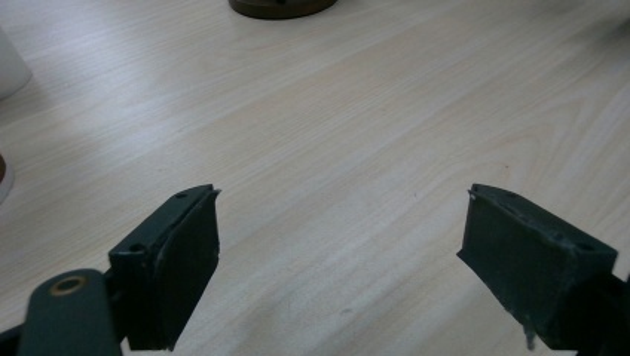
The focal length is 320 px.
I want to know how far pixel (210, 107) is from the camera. From the viewpoint of this photo, pixel (210, 107) is 20.4 centimeters away.
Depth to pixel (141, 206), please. Pixel (141, 206) has a depth from the camera of 15.6 centimeters.
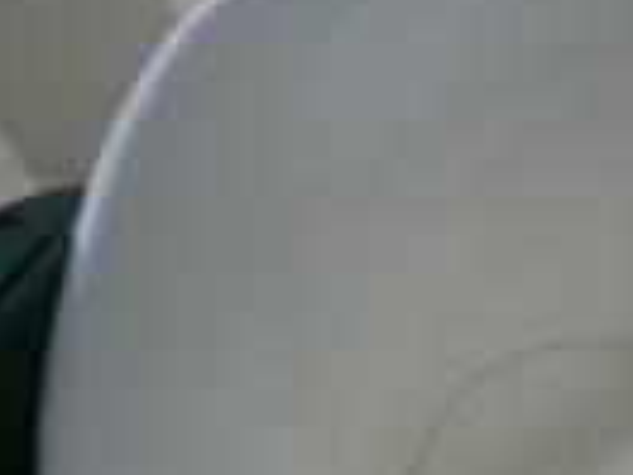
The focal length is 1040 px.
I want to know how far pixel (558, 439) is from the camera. From the viewpoint of this photo, pixel (558, 439) is 15.9 centimeters away.
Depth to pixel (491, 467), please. Pixel (491, 467) has a depth from the camera of 16.1 centimeters.
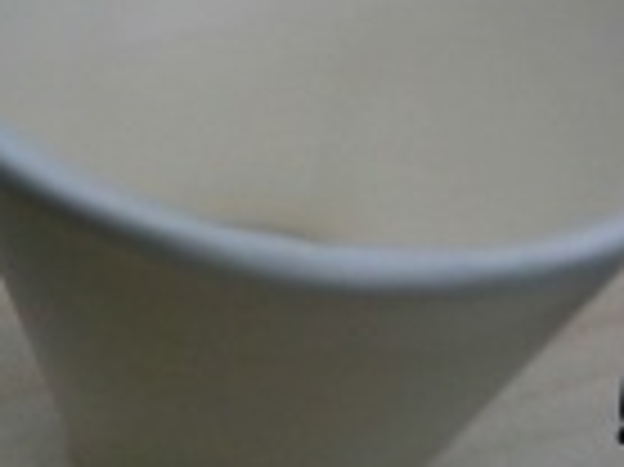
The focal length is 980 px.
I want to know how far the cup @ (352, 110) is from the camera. From the viewpoint of this photo, the cup @ (352, 110) is 13.6 centimeters away.
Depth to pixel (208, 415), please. Pixel (208, 415) has a depth from the camera of 7.0 centimeters.
